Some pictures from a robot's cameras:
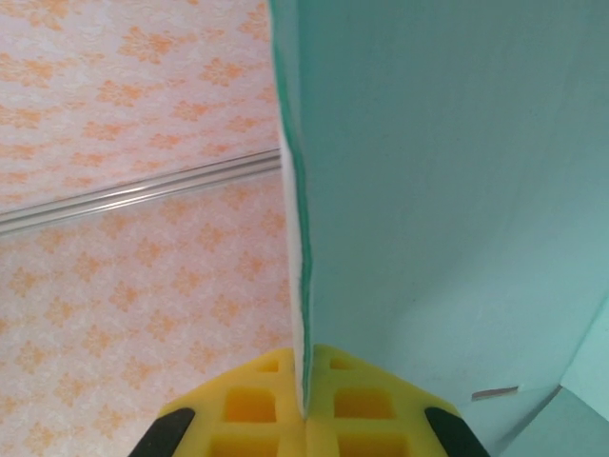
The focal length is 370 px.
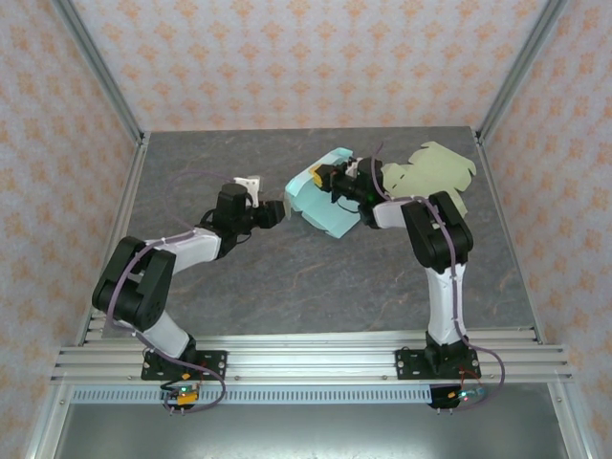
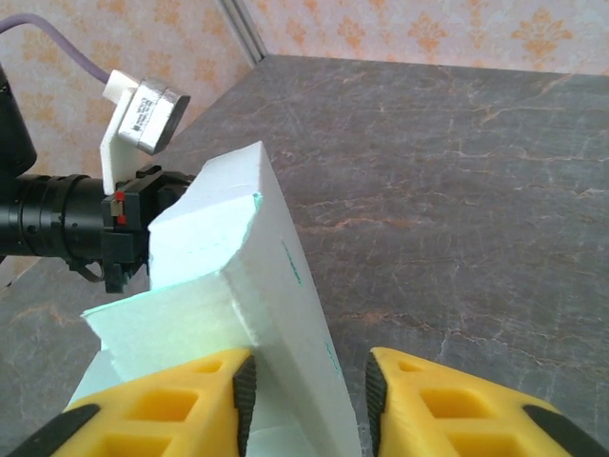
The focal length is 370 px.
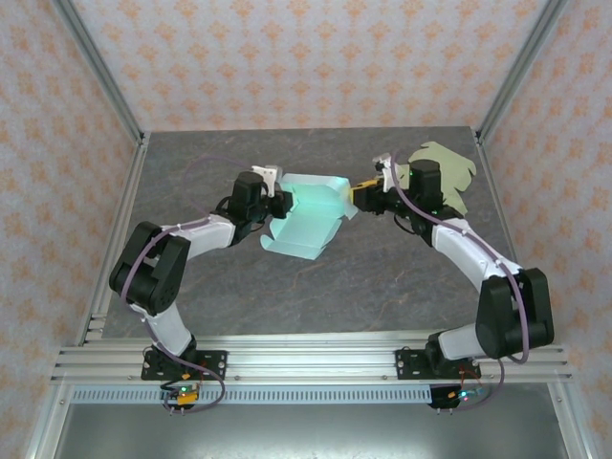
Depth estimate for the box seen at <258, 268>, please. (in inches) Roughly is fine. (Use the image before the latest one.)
~4 inches
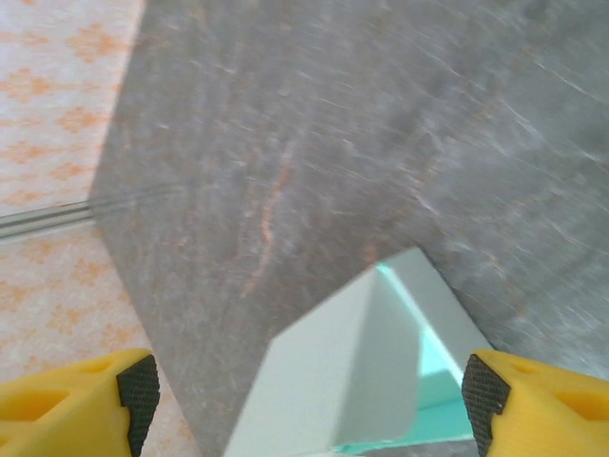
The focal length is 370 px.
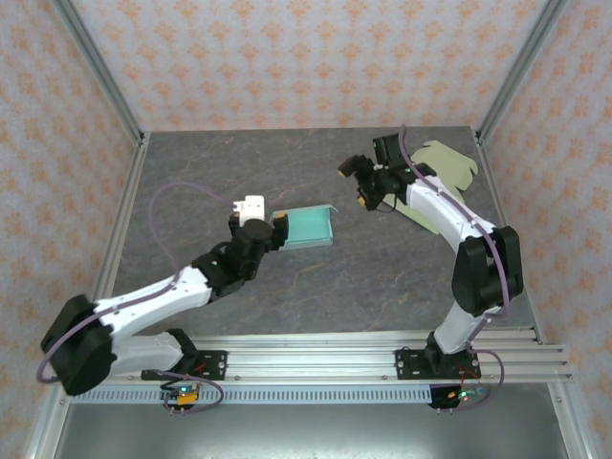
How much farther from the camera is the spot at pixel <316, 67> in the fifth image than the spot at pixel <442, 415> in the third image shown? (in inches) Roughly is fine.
7 inches
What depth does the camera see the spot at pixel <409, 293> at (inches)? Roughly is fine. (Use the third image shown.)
~12 inches
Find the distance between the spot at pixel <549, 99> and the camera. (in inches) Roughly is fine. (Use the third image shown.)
~15 inches
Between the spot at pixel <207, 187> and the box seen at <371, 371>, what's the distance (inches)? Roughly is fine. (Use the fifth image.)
~11 inches
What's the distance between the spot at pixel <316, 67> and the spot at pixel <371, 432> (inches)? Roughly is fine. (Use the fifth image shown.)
~9 inches
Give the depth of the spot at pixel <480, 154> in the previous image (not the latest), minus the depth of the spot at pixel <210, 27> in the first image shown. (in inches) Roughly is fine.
-7 inches
